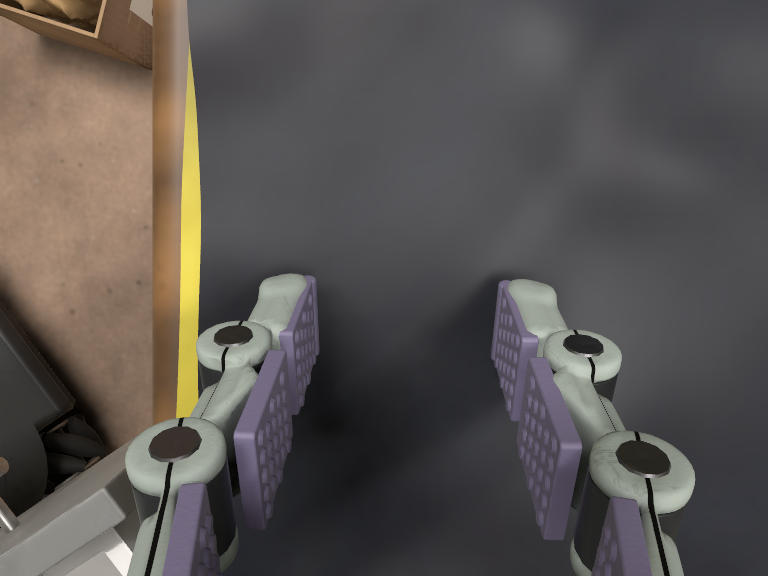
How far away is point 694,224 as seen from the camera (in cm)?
15.5

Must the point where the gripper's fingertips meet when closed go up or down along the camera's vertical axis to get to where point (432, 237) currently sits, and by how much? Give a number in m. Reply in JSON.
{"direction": "up", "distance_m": 0.028}

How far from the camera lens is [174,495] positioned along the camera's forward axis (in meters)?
0.09

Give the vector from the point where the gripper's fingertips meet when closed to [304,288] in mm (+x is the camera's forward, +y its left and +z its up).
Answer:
(5, 24, 15)

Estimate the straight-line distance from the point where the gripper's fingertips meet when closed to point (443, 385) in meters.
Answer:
0.03

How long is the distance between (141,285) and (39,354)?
14.7 cm

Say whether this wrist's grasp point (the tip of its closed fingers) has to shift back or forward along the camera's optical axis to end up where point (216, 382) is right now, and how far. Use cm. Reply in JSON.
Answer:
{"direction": "back", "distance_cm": 2.0}

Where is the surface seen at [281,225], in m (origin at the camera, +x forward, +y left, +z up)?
(0.159, 0.027, 0.016)

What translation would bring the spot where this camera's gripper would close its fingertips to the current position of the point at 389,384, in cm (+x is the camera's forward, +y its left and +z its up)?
(2.5, 0.4, -1.1)

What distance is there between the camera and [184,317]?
0.17 meters

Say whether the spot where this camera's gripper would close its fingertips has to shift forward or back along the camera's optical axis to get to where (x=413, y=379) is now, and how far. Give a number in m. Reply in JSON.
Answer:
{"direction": "forward", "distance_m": 0.025}

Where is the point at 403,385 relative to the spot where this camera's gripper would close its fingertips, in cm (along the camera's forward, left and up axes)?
(2.5, 0.0, -1.1)

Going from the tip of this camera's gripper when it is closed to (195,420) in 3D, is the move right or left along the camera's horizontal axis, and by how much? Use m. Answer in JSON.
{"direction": "left", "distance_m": 0.036}

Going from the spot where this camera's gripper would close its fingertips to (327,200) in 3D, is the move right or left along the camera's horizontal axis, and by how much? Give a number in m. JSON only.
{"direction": "left", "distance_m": 0.020}

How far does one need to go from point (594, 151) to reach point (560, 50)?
0.085ft

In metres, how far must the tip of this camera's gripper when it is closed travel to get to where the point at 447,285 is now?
0.03

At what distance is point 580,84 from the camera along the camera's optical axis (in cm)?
14.8

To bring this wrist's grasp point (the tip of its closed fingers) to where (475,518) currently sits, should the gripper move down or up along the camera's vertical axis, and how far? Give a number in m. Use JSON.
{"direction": "down", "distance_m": 0.049}

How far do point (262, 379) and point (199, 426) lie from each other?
0.053 feet

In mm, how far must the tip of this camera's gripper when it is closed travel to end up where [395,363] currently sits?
25
